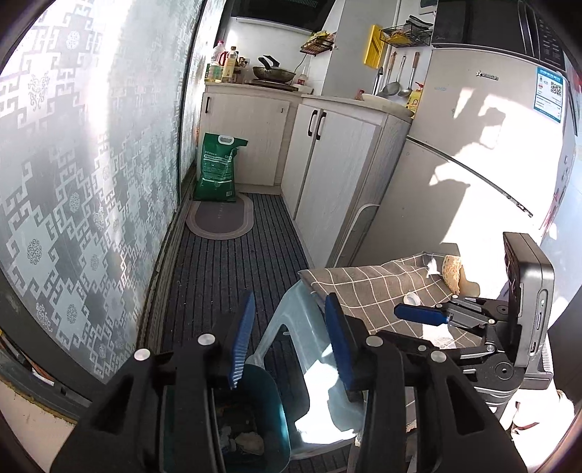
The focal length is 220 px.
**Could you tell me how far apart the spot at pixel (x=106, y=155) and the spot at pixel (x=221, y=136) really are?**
They're about 105.5 cm apart.

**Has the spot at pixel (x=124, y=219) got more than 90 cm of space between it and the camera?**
no

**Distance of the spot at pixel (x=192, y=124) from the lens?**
About 119.7 cm.

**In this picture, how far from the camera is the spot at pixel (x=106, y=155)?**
Estimated at 28.0 cm.

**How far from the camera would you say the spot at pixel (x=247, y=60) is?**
121.9 cm, roughly.

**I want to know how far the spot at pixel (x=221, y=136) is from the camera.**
Depth: 121.4 cm.

